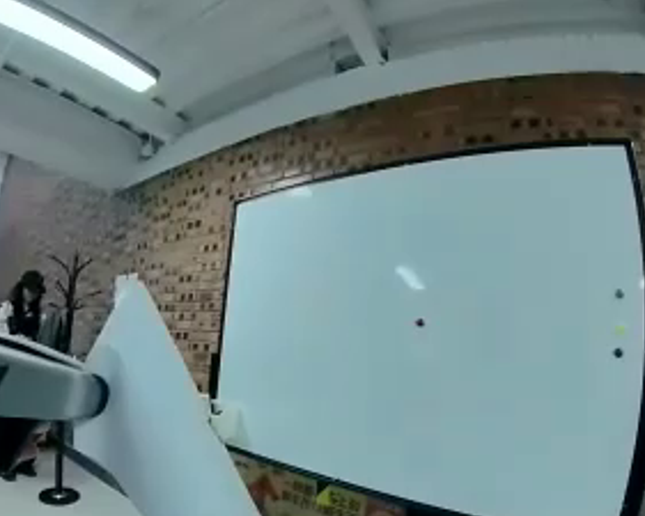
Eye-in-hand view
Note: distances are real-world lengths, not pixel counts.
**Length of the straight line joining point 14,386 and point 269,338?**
about 89.9 cm

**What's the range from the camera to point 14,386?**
about 11.8 cm

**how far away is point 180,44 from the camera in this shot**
about 200.5 cm

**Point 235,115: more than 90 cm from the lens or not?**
yep

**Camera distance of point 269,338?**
about 99.8 cm

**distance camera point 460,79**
about 166.5 cm

